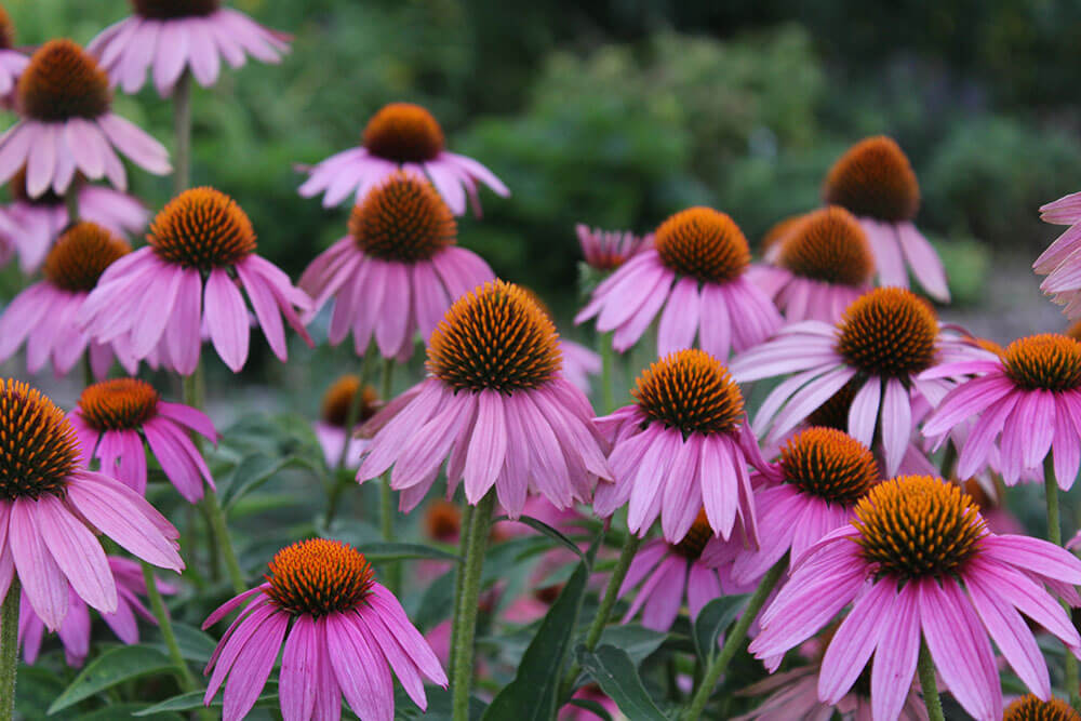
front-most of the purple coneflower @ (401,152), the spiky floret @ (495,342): spiky floret
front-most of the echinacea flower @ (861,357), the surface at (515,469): surface at (515,469)
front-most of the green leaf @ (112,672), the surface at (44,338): green leaf @ (112,672)
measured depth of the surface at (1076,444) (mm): 467
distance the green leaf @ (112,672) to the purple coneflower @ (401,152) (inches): 9.9
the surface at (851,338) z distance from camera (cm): 53.4
